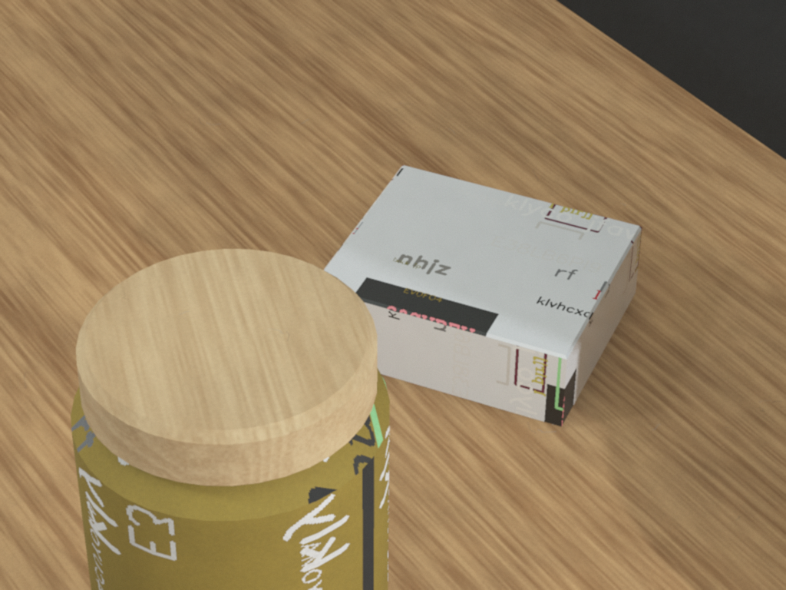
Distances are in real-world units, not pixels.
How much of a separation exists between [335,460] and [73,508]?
7.89 inches

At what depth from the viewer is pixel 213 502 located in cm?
39.9

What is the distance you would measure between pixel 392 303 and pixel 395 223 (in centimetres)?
4.1

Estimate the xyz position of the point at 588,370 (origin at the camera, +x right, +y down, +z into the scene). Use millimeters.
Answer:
(61, 24, 631)

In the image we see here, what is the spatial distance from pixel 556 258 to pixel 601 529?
95 millimetres

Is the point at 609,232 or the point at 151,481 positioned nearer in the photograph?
the point at 151,481

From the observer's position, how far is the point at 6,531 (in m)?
0.581

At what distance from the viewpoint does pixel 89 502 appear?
0.419 m

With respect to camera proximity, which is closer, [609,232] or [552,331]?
[552,331]

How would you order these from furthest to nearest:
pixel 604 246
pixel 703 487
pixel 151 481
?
pixel 604 246, pixel 703 487, pixel 151 481

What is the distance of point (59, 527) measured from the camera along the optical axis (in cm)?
58.2

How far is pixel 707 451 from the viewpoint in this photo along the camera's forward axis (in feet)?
1.999

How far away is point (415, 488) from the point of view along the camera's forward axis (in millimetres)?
596

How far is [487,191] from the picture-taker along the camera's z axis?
26.12 inches

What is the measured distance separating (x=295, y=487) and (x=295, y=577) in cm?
2.2

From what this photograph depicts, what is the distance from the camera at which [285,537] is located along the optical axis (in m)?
0.405

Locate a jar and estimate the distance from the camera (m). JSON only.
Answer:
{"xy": [232, 429], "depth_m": 0.390}

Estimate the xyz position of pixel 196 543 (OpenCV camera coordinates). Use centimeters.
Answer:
(-3.9, 4.9, 40.3)
